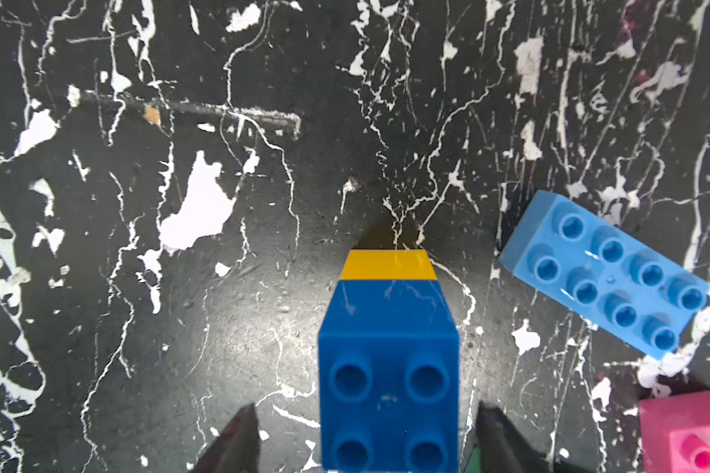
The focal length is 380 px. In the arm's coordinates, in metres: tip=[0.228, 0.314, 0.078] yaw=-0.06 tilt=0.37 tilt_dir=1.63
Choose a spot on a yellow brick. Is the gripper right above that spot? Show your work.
Yellow brick: pixel (389, 266)
Spot straight below the gripper: (376, 423)
Offset right in the picture ≈ 0.002 m
Offset up in the picture ≈ 0.027 m
Picture right, in the arm's axes = (cos(yaw), sin(yaw)) = (cos(-0.06), sin(-0.06)) = (0.998, -0.060)
Picture up, in the arm's axes = (-sin(yaw), cos(yaw)) = (0.060, 0.998)
Move = offset right * picture right + offset up * picture up = 0.002 * (0.998, -0.060) + 0.027 * (0.060, 0.998) = (0.004, 0.027) m
New position = tip + move = (0.228, 0.314) + (0.004, 0.027) = (0.232, 0.341) m
Distance to move = sqrt(0.004^2 + 0.027^2) = 0.027 m
Lined up (within 0.02 m)? 0.027 >= 0.02, so no
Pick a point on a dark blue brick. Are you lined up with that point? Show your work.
Dark blue brick: pixel (389, 381)
Spot straight below the gripper: (376, 423)
Offset right in the picture ≈ 0.003 m
Offset up in the picture ≈ 0.016 m
Picture right, in the arm's axes = (cos(yaw), sin(yaw)) = (cos(-0.06), sin(-0.06)) = (0.998, -0.060)
Picture up, in the arm's axes = (-sin(yaw), cos(yaw)) = (0.060, 0.998)
Move = offset right * picture right + offset up * picture up = 0.003 * (0.998, -0.060) + 0.016 * (0.060, 0.998) = (0.004, 0.016) m
New position = tip + move = (0.228, 0.314) + (0.004, 0.016) = (0.232, 0.330) m
Distance to move = sqrt(0.004^2 + 0.016^2) = 0.016 m
Lined up (within 0.02 m)? 0.016 < 0.02, so yes
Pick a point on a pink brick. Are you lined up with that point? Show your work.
Pink brick: pixel (699, 452)
Spot straight below the gripper: (376, 423)
Offset right in the picture ≈ 0.117 m
Offset up in the picture ≈ -0.037 m
Picture right, in the arm's axes = (cos(yaw), sin(yaw)) = (cos(-0.06), sin(-0.06)) = (0.998, -0.060)
Picture up, in the arm's axes = (-sin(yaw), cos(yaw)) = (0.060, 0.998)
Move = offset right * picture right + offset up * picture up = 0.117 * (0.998, -0.060) + (-0.037) * (0.060, 0.998) = (0.115, -0.044) m
New position = tip + move = (0.228, 0.314) + (0.115, -0.044) = (0.343, 0.270) m
Distance to move = sqrt(0.115^2 + (-0.044)^2) = 0.123 m
Lined up (within 0.02 m)? 0.123 >= 0.02, so no
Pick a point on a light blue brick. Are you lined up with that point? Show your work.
Light blue brick: pixel (604, 272)
Spot straight below the gripper: (376, 423)
Offset right in the picture ≈ 0.081 m
Offset up in the picture ≈ 0.025 m
Picture right, in the arm's axes = (cos(yaw), sin(yaw)) = (cos(-0.06), sin(-0.06)) = (0.998, -0.060)
Picture up, in the arm's axes = (-sin(yaw), cos(yaw)) = (0.060, 0.998)
Move = offset right * picture right + offset up * picture up = 0.081 * (0.998, -0.060) + 0.025 * (0.060, 0.998) = (0.082, 0.020) m
New position = tip + move = (0.228, 0.314) + (0.082, 0.020) = (0.310, 0.334) m
Distance to move = sqrt(0.082^2 + 0.020^2) = 0.084 m
Lined up (within 0.02 m)? 0.084 >= 0.02, so no
